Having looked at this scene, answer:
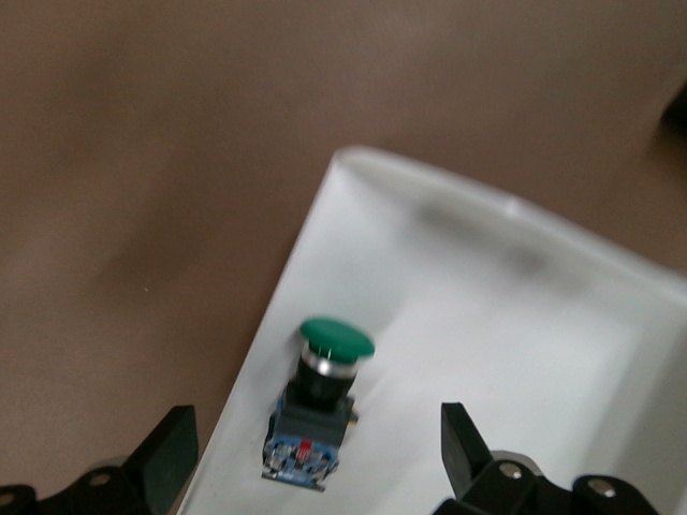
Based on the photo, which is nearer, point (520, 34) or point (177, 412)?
point (177, 412)

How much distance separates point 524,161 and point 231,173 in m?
0.213

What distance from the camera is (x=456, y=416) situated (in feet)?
0.442

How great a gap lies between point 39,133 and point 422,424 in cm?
32.9

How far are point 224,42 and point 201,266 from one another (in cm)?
15.2

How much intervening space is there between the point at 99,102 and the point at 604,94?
356mm

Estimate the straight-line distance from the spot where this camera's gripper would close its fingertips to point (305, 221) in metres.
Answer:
0.152

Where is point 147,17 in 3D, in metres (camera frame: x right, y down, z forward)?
(-0.129, -0.157, 0.267)

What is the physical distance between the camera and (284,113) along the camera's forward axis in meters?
0.285

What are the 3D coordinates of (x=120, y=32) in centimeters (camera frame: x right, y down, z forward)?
(-14.5, -14.6, 26.5)

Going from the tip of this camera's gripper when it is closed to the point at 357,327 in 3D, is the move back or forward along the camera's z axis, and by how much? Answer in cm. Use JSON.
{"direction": "forward", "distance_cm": 12.7}

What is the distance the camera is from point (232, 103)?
0.281 m

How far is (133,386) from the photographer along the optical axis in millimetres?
292

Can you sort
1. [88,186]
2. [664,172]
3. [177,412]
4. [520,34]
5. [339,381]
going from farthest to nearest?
[664,172], [520,34], [88,186], [339,381], [177,412]

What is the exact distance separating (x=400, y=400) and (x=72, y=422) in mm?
235

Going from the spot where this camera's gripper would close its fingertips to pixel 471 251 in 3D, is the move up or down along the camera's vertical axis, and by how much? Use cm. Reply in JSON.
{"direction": "up", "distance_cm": 6.5}

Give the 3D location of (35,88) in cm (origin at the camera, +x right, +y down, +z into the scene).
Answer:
(-19.8, -10.9, 26.3)

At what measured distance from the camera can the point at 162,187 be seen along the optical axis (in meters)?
0.278

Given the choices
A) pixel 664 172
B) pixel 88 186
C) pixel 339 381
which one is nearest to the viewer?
pixel 339 381

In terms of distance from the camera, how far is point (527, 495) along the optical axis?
0.095 m

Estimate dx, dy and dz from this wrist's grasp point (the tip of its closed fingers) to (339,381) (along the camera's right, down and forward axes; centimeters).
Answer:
(0.7, 1.4, 8.6)

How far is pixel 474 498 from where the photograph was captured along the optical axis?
0.303 ft

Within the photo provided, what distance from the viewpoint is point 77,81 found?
26.4 cm

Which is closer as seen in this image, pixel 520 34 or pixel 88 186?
pixel 88 186

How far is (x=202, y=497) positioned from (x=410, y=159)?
0.286 meters

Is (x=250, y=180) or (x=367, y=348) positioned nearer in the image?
(x=367, y=348)

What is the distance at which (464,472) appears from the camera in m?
0.118
